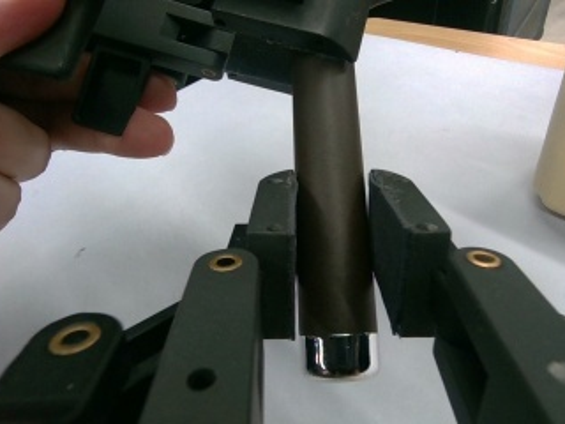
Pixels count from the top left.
the surface at (x=316, y=78) distance from viewpoint: 107 mm
distant one of the surface at (x=549, y=255), the surface at (x=94, y=230): the surface at (x=94, y=230)
the brown handle at (x=332, y=204) observed depth: 96 mm
